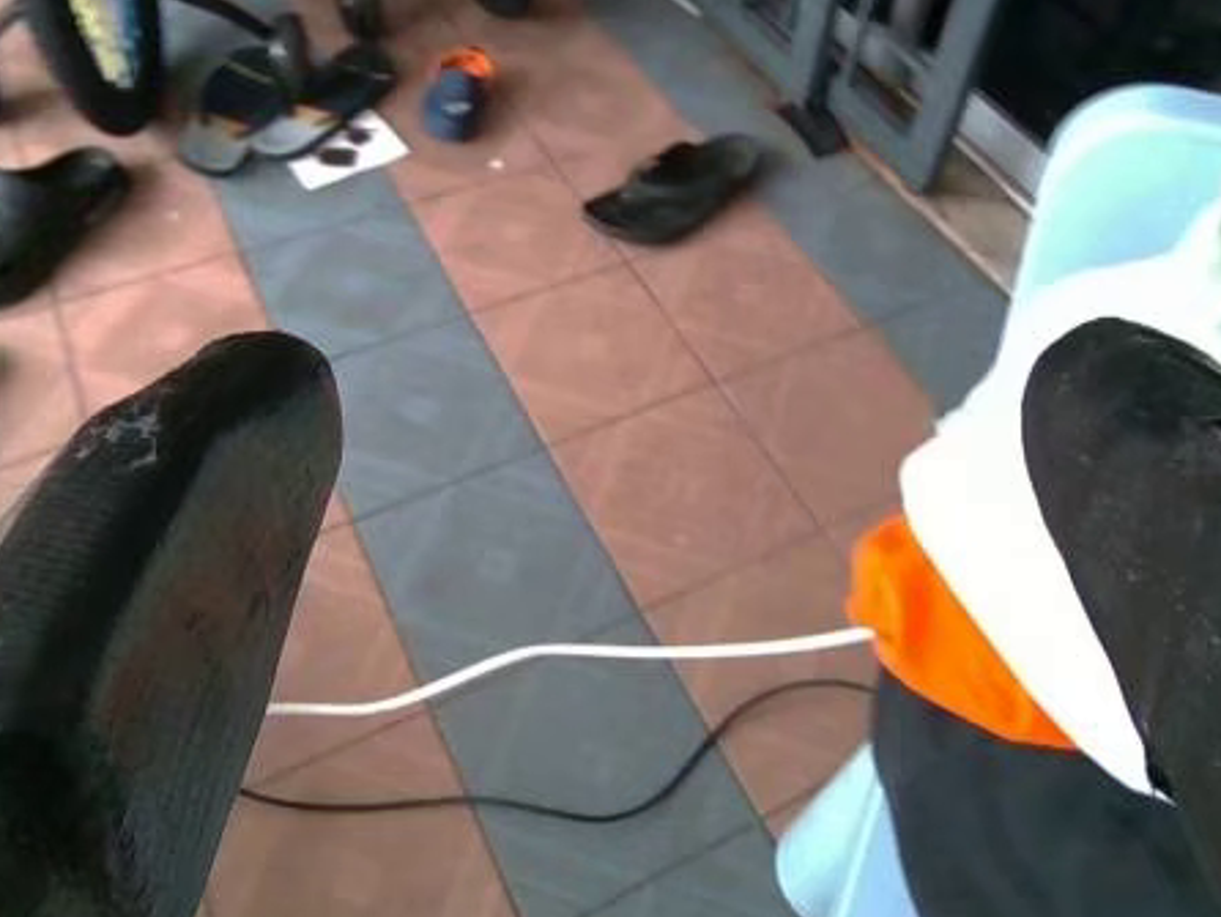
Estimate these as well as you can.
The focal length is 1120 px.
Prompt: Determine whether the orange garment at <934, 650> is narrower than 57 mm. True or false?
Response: True.

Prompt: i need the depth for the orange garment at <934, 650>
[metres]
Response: Around 0.280 m.

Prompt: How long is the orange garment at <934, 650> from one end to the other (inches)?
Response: I make the orange garment at <934, 650> about 2.4 in.

